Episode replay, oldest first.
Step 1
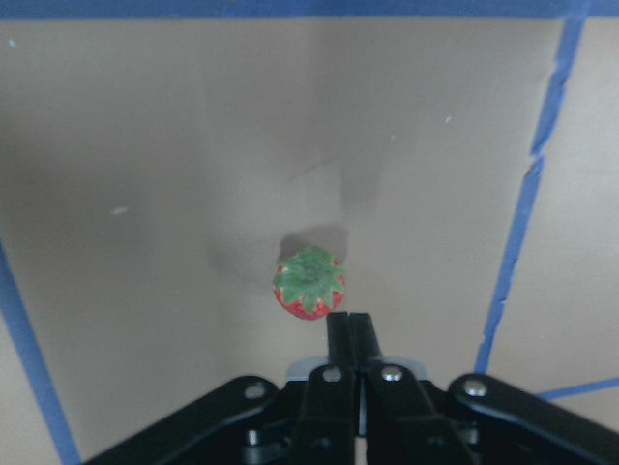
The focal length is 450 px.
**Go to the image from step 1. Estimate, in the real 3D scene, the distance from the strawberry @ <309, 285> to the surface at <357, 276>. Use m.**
0.031 m

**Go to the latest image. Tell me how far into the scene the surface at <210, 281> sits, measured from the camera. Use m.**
0.206 m

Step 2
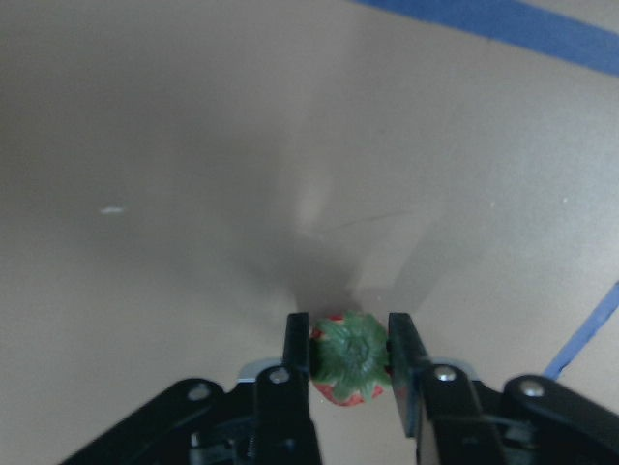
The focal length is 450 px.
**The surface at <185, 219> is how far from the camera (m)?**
0.134 m

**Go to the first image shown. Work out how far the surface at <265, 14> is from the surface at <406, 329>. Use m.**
0.172 m

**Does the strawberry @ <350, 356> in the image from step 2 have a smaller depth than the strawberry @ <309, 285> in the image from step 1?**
Yes

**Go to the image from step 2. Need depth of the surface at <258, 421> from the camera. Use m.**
0.087 m

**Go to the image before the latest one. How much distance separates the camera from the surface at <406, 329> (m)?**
0.249 m

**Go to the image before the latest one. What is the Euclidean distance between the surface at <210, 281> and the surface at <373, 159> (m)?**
0.091 m

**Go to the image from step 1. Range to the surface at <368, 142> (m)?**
0.192 m

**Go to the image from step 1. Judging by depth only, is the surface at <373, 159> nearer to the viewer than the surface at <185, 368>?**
Yes

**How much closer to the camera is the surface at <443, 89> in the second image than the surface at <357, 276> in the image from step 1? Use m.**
0.101 m

